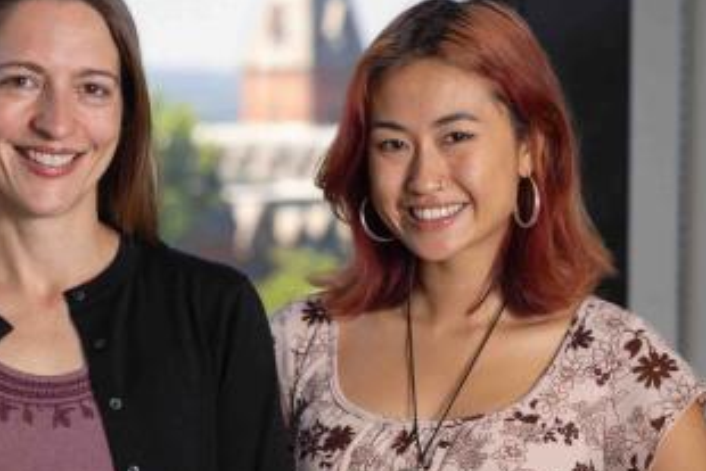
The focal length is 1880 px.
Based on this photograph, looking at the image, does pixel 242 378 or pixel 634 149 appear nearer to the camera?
pixel 242 378

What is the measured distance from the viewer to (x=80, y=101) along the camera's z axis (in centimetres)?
181

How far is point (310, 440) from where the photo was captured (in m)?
2.00

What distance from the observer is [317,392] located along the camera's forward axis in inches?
79.7

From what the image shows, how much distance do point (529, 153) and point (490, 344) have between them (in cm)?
21

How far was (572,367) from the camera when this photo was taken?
1.99m

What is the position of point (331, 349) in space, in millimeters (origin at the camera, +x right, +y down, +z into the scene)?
(-24, 125, 2068)

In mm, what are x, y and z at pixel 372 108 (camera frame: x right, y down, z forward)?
(21, -137, 2020)

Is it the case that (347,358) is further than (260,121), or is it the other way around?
(260,121)

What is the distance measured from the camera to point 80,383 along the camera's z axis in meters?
1.82

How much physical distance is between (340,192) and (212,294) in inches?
9.8

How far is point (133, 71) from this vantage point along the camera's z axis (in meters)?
1.89

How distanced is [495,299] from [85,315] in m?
0.47

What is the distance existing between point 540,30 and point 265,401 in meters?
2.31

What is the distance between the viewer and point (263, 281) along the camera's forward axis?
376cm

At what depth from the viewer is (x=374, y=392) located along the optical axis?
6.61 feet

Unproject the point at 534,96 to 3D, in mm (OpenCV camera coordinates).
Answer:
(190, -146, 1996)

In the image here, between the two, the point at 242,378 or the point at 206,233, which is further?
the point at 206,233

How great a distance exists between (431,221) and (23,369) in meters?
0.45

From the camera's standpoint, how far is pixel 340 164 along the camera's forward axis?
2058 millimetres

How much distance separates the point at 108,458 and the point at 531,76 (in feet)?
1.98
